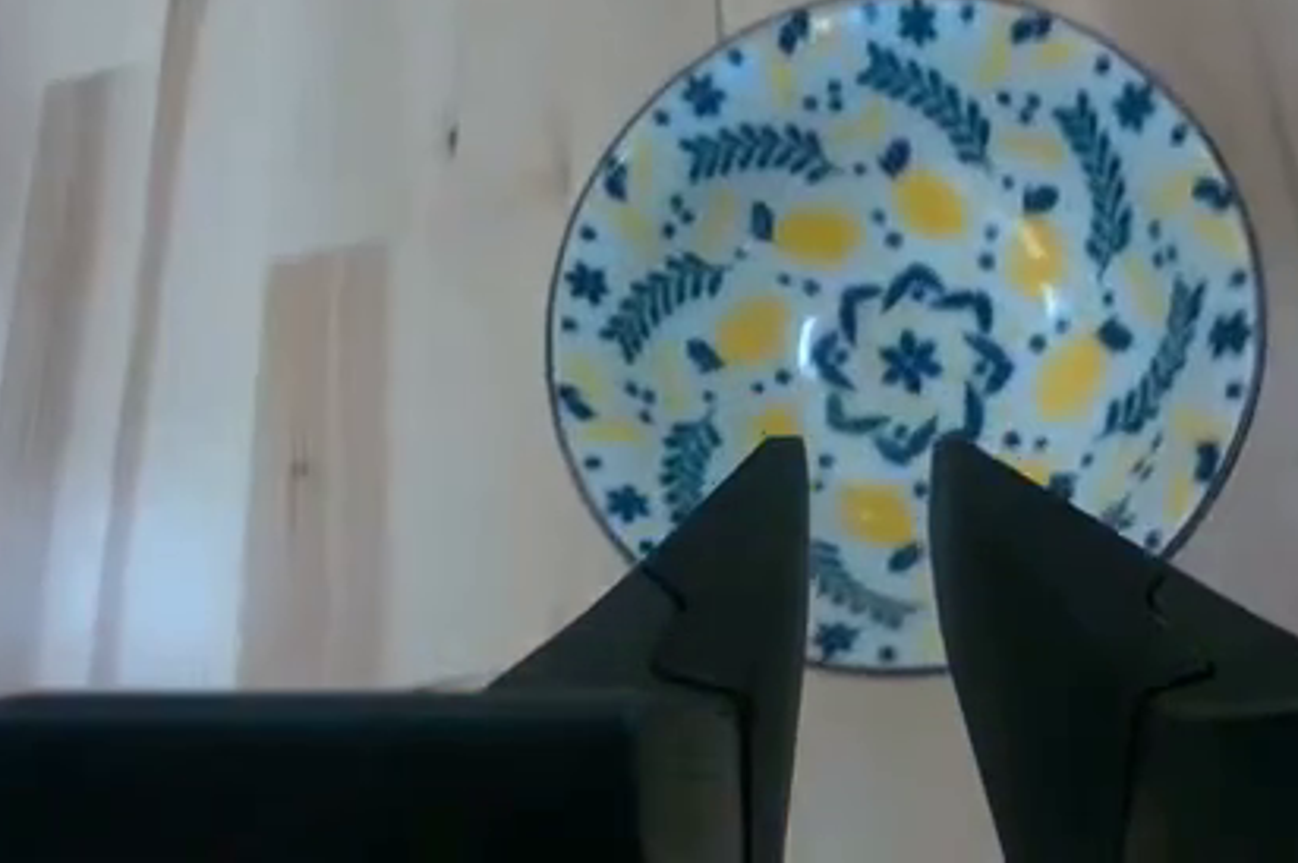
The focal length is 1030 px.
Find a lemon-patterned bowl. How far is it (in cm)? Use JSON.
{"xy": [908, 247], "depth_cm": 22.0}
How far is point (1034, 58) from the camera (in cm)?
18.5
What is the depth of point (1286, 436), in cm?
20.3
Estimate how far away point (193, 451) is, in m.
0.27
